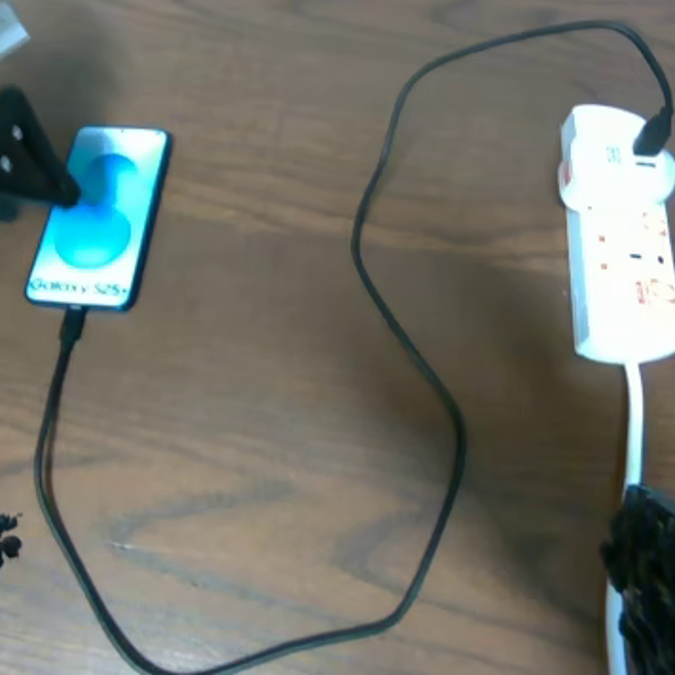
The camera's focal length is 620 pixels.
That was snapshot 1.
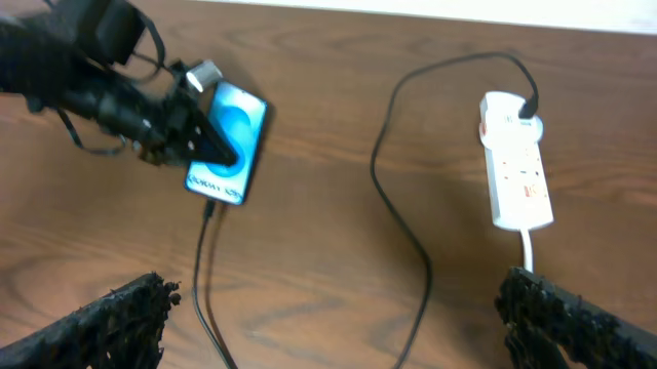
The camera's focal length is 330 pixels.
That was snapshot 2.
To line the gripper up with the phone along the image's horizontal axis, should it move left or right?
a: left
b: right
a: left
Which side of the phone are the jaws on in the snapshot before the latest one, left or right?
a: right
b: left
a: right
